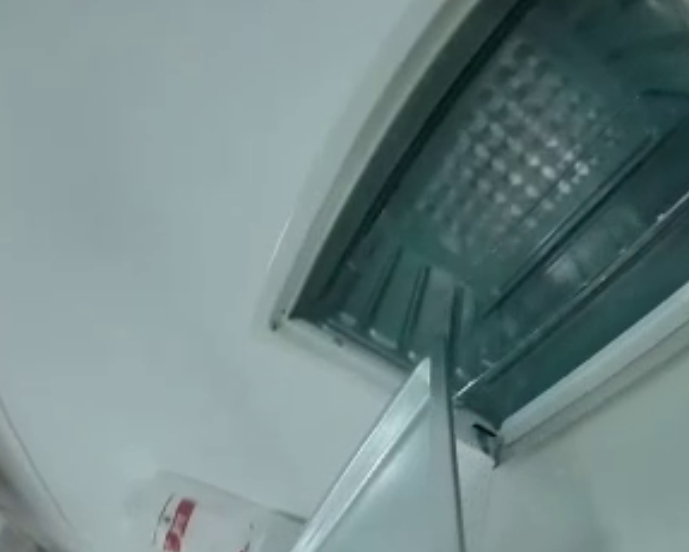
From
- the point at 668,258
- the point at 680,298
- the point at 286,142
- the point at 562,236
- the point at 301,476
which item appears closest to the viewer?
the point at 680,298

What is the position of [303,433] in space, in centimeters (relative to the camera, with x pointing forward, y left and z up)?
(88.9, 11.8, -39.6)

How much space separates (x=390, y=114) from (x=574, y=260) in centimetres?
28.6

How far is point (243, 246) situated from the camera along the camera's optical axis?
0.678 meters

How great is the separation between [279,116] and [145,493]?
1286 millimetres

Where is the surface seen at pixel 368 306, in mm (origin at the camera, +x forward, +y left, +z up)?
(339, -22, -27)

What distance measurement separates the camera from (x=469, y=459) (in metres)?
0.356

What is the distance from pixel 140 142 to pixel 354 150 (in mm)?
592

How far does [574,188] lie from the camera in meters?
0.386

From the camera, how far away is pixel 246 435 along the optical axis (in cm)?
96.0

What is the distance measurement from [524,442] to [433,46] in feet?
0.926

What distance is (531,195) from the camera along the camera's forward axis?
1.351ft

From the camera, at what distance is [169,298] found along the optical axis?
2.586 ft

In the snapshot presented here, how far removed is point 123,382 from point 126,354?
5.34 inches

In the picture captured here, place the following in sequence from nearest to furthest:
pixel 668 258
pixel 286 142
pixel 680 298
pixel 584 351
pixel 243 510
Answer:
pixel 680 298 < pixel 668 258 < pixel 584 351 < pixel 286 142 < pixel 243 510

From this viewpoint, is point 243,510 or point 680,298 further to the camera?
point 243,510

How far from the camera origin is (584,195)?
14.86 inches

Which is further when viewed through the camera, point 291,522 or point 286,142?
point 291,522

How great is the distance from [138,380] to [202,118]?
0.724 m

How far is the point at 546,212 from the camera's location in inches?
16.15

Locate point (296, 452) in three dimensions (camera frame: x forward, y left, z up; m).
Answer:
(0.939, 0.151, -0.476)

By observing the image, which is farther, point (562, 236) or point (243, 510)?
point (243, 510)

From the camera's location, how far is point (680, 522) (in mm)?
110
